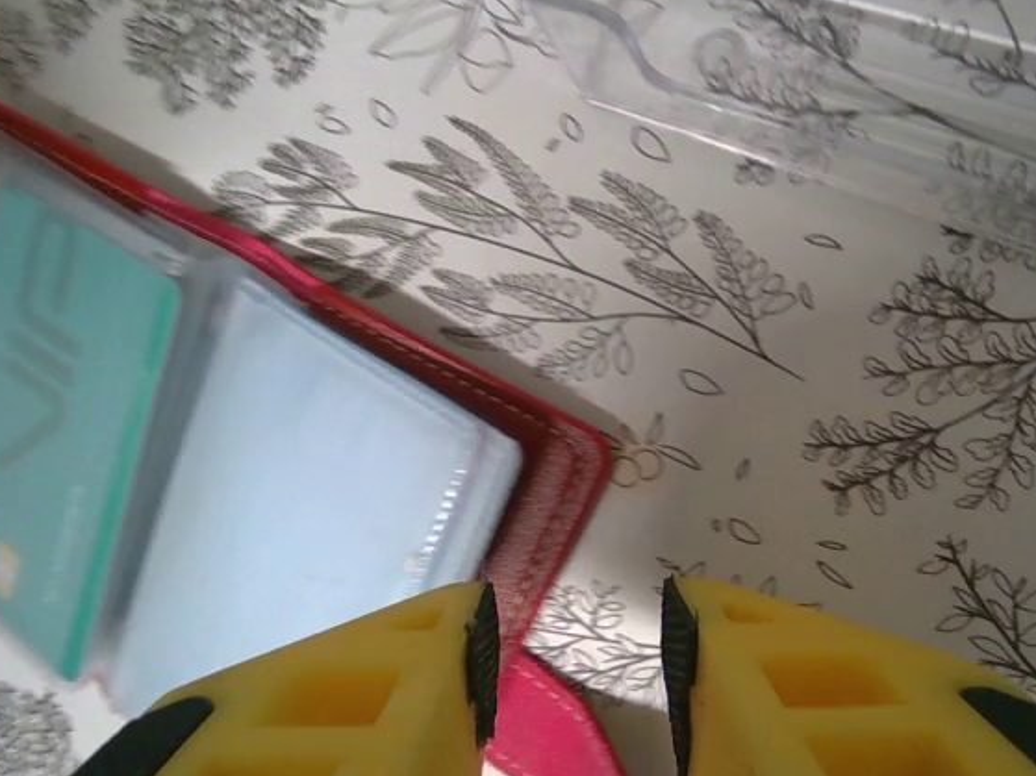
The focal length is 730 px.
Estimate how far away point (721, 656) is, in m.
0.069
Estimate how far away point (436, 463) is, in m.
0.116
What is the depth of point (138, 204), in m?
0.142
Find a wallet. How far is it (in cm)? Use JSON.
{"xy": [227, 462], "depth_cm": 12.9}
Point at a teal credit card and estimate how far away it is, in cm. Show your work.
Position in the image: (75, 313)
Opposite edges: (77, 219), (77, 675)
Span in pixels = 675 - 219 = 456 px
Real span ≈ 9.1 cm
Distance from the camera = focal length × real span / span in pixels = 730 × 9.1 / 456 = 14.6 cm
